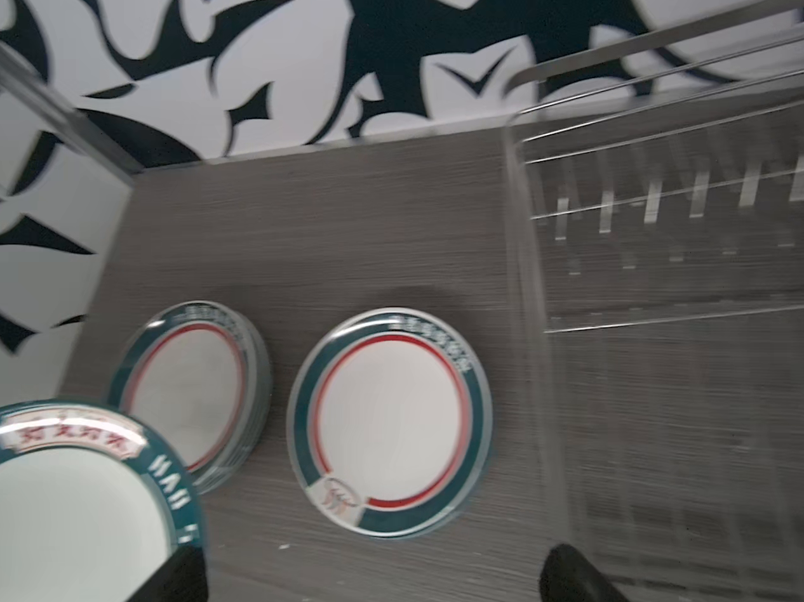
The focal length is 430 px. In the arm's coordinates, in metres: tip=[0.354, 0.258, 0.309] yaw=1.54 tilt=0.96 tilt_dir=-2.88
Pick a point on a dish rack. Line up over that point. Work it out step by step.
Dish rack: at (775, 417)
Where the gripper would land: (514, 539)
Gap right in the image ~ 0.196 m
Gap up in the image ~ 0.075 m
Image right, in the arm's axes = (cos(yaw), sin(yaw)) = (cos(1.54), sin(1.54)) = (0.031, 1.000)
Image up, in the arm's axes = (-sin(yaw), cos(yaw)) = (-1.000, 0.031)
Move = gap right * image right + gap up * image up = 0.196 * (0.031, 1.000) + 0.075 * (-1.000, 0.031) = (-0.069, 0.198) m
Goal = tip + move = (0.354, 0.258) + (-0.069, 0.198) = (0.285, 0.456) m
Distance to move = sqrt((-0.069)**2 + 0.198**2) = 0.210 m
Lined up before the move (within 0.02 m)? 0.210 >= 0.02, so no
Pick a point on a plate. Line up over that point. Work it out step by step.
Plate: at (389, 417)
Where the gripper would land: (514, 539)
Gap right in the image ~ -0.090 m
Gap up in the image ~ 0.093 m
Image right, in the arm's axes = (cos(yaw), sin(yaw)) = (cos(1.54), sin(1.54)) = (0.031, 1.000)
Image up, in the arm's axes = (-sin(yaw), cos(yaw)) = (-1.000, 0.031)
Move = gap right * image right + gap up * image up = -0.090 * (0.031, 1.000) + 0.093 * (-1.000, 0.031) = (-0.096, -0.087) m
Goal = tip + move = (0.354, 0.258) + (-0.096, -0.087) = (0.258, 0.171) m
Distance to move = sqrt((-0.096)**2 + (-0.087)**2) = 0.130 m
Lined up before the move (within 0.02 m)? 0.130 >= 0.02, so no
